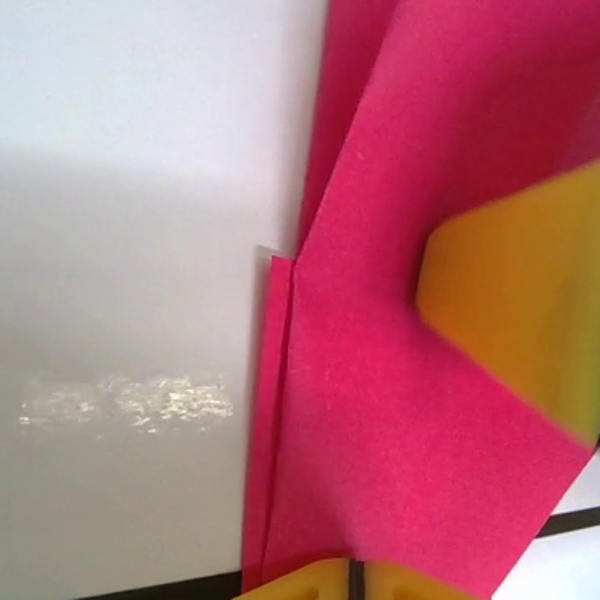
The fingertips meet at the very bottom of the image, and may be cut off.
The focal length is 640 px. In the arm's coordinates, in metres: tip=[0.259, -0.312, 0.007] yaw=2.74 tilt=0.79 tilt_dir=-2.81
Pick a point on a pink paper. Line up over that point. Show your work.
Pink paper: pixel (473, 83)
Going straight down, the gripper lands at: (346, 589)
Gap right in the image: about 0.021 m
Gap up in the image: about 0.081 m
Image right, in the arm's axes = (cos(yaw), sin(yaw)) = (cos(2.74), sin(2.74)) = (-0.920, 0.391)
Image up, in the arm's axes = (-sin(yaw), cos(yaw)) = (-0.391, -0.920)
Move = gap right * image right + gap up * image up = 0.021 * (-0.920, 0.391) + 0.081 * (-0.391, -0.920) = (-0.051, -0.066) m
New position = tip + move = (0.259, -0.312) + (-0.051, -0.066) = (0.208, -0.378) m
Length of the move = sqrt((-0.051)^2 + (-0.066)^2) = 0.083 m
Lined up already (within 0.02 m)? 0.083 >= 0.02, so no
